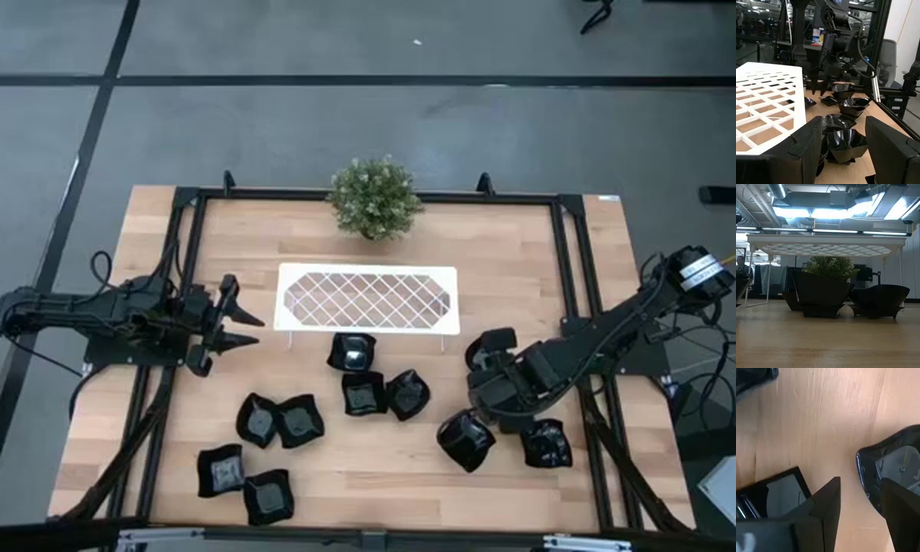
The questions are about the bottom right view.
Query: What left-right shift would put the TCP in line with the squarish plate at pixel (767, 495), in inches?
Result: Approximately 3.1in left.
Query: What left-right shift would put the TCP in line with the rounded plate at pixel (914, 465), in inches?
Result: Approximately 2.1in right.
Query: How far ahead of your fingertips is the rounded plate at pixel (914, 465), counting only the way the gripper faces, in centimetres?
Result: 4.8cm or so.
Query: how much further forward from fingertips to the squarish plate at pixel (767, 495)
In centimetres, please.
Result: Still 2.5cm.
